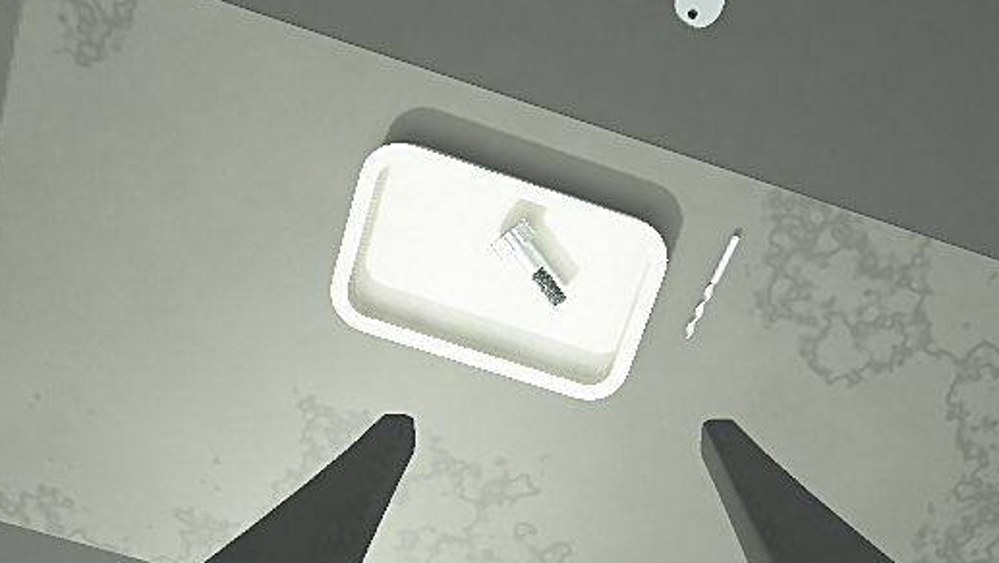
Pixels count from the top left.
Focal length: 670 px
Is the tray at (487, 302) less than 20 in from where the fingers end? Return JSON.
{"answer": true}
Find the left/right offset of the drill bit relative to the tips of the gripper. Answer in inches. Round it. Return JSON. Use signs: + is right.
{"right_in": 3}
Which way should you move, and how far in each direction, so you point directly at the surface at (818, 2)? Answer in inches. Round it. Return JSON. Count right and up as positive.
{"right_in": 4, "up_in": 4}
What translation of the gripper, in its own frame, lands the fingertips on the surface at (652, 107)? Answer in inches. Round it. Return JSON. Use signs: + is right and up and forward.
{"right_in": 2, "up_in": 2, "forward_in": 7}
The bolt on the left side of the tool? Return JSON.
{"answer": true}
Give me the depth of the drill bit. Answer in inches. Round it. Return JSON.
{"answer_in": 12}
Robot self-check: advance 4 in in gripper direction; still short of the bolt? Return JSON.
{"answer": true}
